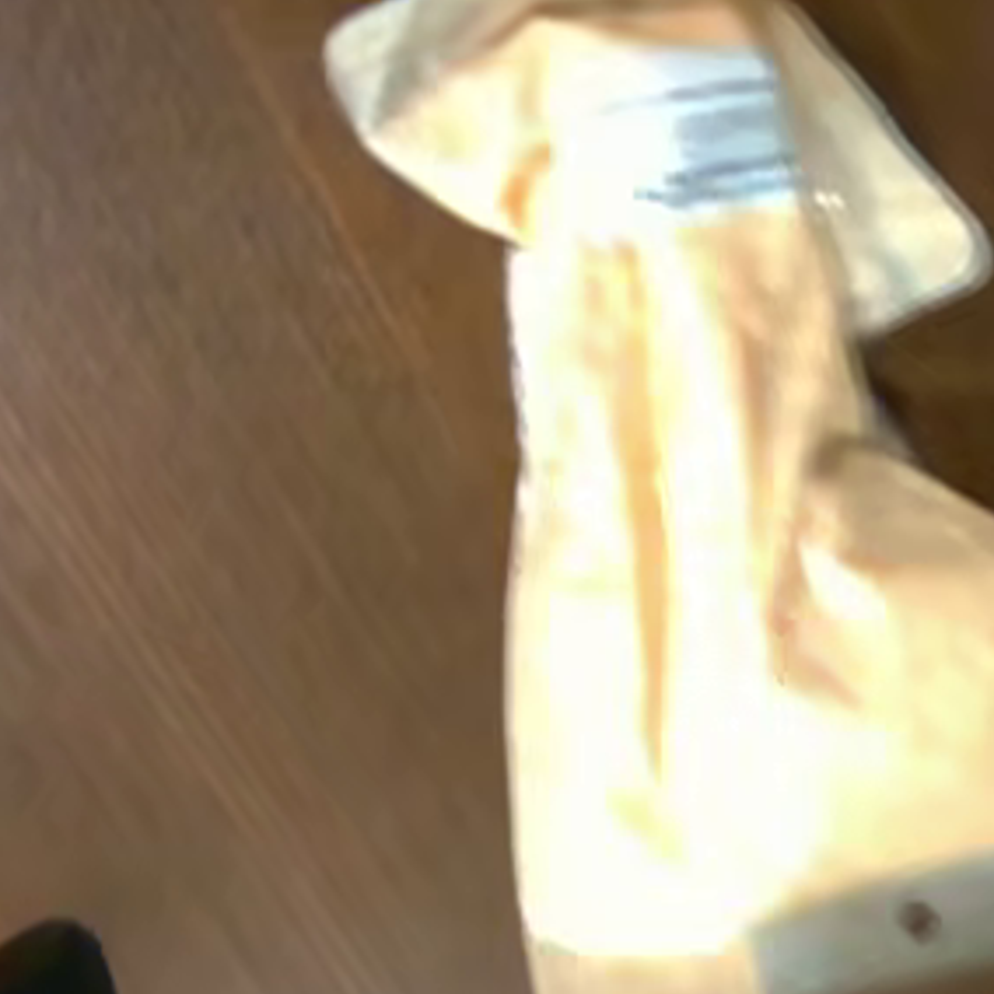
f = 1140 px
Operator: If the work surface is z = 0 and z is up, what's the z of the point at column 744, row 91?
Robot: 0.038 meters
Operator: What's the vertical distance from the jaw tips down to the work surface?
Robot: 0.140 meters
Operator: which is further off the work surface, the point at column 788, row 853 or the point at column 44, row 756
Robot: the point at column 788, row 853
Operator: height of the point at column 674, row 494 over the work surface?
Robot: 0.025 meters
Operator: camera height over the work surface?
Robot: 0.232 meters
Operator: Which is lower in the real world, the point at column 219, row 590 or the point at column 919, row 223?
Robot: the point at column 219, row 590
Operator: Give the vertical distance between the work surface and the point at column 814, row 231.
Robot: 0.030 meters
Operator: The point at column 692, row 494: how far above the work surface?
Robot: 0.027 meters
